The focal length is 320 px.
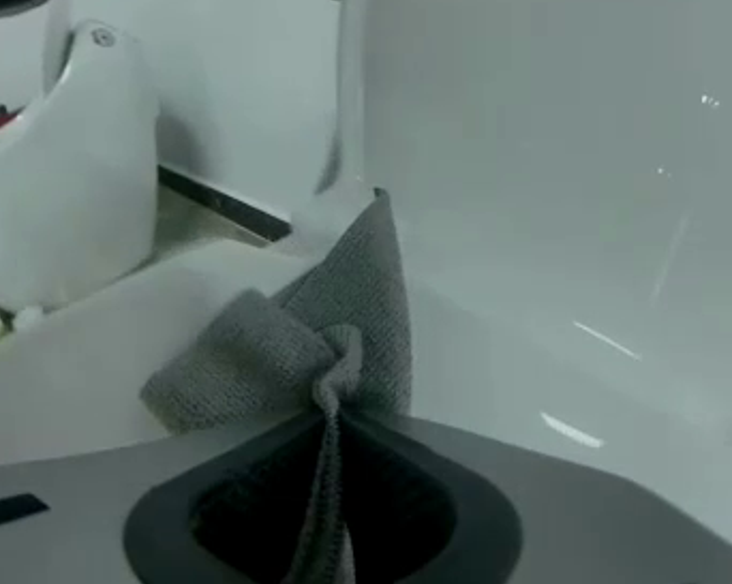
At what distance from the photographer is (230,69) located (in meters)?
0.624

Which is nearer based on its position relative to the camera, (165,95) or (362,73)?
(362,73)

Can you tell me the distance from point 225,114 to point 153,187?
26.7 cm

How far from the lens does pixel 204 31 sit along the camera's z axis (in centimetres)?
59.1

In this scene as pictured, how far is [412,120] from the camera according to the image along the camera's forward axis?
0.165 m

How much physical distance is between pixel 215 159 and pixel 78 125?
413mm

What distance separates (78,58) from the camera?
37.8 centimetres

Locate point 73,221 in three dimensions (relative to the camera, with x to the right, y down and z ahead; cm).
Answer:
(-62.8, -13.4, 52.8)

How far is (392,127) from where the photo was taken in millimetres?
169

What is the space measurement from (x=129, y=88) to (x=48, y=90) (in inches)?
6.67

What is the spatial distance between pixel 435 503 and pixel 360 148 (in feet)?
0.566

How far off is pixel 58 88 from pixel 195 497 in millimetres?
744

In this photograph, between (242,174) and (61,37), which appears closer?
(61,37)

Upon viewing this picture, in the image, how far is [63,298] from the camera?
1.919 ft

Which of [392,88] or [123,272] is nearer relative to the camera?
[392,88]

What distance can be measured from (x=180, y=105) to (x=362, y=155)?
3.077 feet

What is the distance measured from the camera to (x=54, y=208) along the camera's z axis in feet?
1.573

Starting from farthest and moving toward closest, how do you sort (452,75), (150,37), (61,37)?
1. (150,37)
2. (61,37)
3. (452,75)

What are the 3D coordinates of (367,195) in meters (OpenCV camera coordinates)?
(0.001, -0.056, 0.185)

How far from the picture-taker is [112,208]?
59.1 centimetres

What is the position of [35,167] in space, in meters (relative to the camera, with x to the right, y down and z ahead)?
(-0.633, -0.218, 0.409)

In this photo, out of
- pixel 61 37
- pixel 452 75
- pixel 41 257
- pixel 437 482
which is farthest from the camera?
pixel 41 257

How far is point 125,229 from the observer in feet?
2.125
